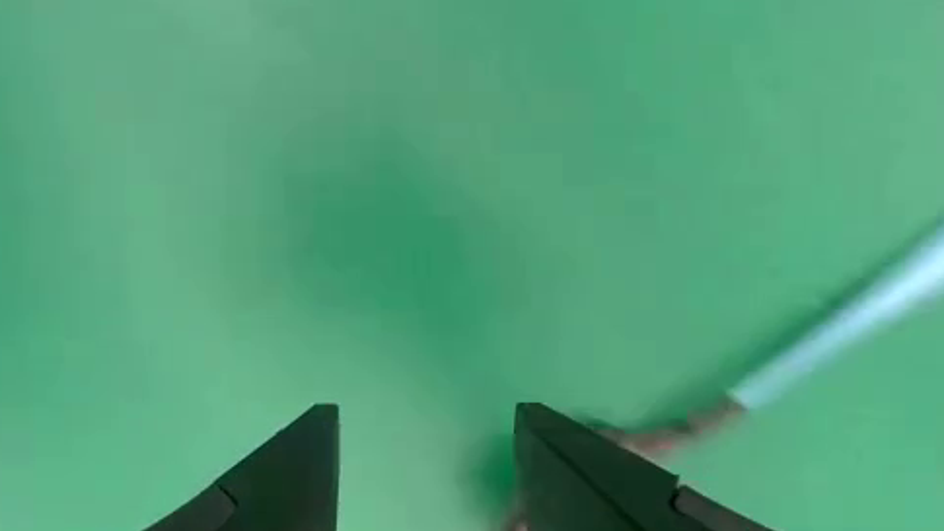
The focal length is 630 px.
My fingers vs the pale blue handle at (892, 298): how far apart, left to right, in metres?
right by 0.139 metres
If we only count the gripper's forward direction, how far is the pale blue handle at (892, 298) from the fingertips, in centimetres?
7.8 centimetres
